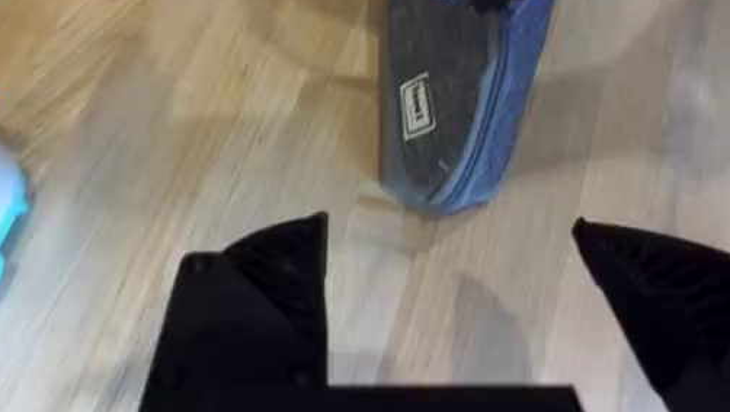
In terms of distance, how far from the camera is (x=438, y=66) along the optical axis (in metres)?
0.292

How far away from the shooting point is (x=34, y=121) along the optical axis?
32.1 centimetres

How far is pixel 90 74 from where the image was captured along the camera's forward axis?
336 millimetres

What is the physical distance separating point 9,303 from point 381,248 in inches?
8.50

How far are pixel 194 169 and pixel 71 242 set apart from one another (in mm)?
82

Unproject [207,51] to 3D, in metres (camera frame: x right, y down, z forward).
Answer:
(-0.107, -0.105, 0.353)

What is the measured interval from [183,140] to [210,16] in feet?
0.313

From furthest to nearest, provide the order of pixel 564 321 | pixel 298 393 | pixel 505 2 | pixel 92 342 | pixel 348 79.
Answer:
pixel 348 79 > pixel 564 321 > pixel 92 342 > pixel 505 2 > pixel 298 393

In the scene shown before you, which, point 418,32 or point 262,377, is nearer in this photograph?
point 262,377

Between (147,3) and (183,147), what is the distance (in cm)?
11.3

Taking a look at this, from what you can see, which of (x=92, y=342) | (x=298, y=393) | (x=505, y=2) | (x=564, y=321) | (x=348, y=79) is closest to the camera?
(x=298, y=393)

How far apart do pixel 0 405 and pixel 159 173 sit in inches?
5.93

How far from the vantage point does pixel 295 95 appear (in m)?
0.353

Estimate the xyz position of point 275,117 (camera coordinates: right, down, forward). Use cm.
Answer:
(-5.9, -5.8, 34.5)

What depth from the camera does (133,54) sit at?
0.345 metres

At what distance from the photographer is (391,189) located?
1.072ft

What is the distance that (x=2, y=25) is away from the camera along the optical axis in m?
0.339

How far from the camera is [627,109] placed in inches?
15.26

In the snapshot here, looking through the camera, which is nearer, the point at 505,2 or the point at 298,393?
the point at 298,393

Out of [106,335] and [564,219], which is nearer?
[106,335]

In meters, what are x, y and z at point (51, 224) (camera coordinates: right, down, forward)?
(-0.186, 0.011, 0.303)

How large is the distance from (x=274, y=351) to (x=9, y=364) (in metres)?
0.235

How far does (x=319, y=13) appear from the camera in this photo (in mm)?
376
